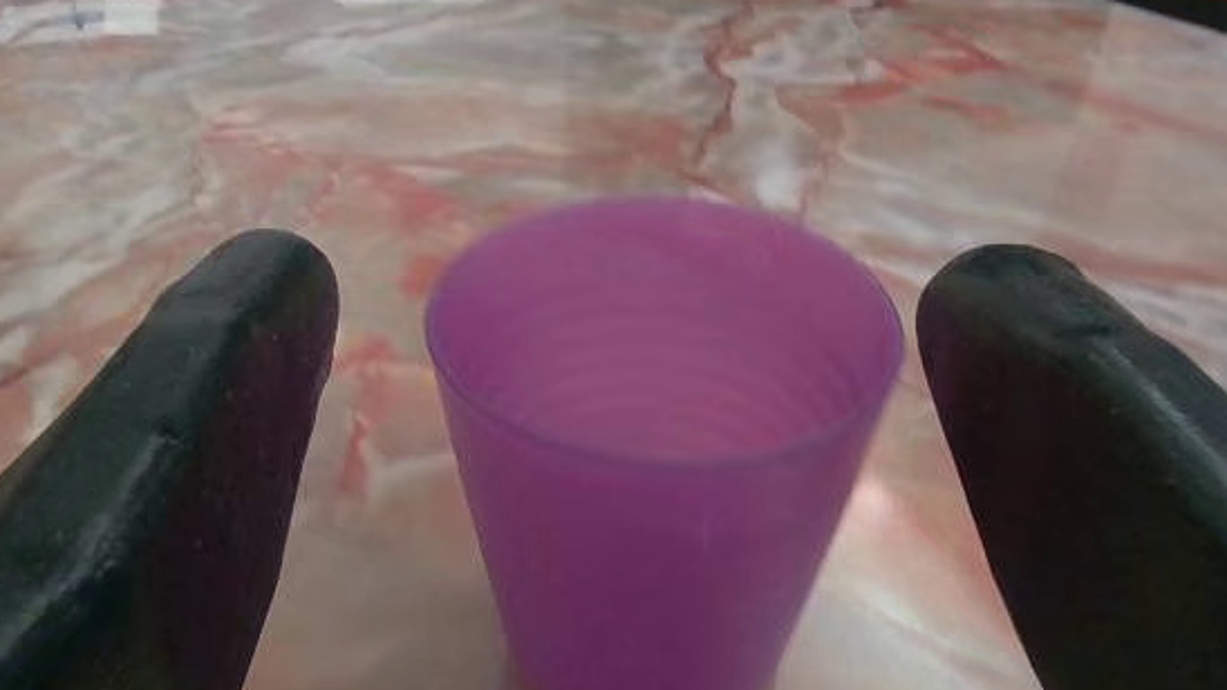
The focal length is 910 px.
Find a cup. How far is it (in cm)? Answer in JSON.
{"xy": [616, 502], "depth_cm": 11.7}
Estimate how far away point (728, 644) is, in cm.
14.2
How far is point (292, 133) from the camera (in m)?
0.414
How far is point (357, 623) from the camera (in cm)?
18.5
